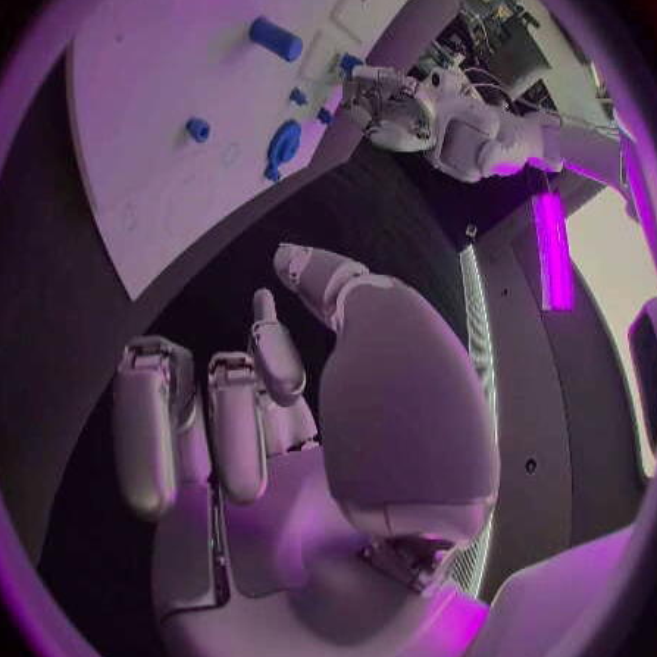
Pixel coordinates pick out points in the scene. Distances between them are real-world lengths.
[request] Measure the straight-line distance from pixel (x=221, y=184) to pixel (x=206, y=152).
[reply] 57 millimetres.
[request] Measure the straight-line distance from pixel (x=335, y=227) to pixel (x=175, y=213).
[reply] 1022 millimetres.
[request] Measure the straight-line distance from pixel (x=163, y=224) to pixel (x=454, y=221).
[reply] 3128 millimetres.
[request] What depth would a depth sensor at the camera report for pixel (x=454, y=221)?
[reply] 2328 millimetres.
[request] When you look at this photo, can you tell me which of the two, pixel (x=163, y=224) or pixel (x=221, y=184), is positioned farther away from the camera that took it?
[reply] Pixel (x=221, y=184).
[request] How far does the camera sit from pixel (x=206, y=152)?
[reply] 130 millimetres.
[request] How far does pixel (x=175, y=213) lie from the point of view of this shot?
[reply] 144 millimetres.
